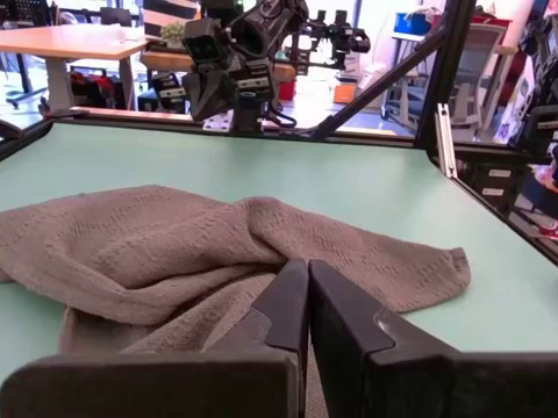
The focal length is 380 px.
The forward offset of the cloth at x=158, y=259 from the gripper's fingertips along the gripper's axis is 185 millimetres.
Horizontally, the cloth at x=158, y=259 is offset from the gripper to the left.
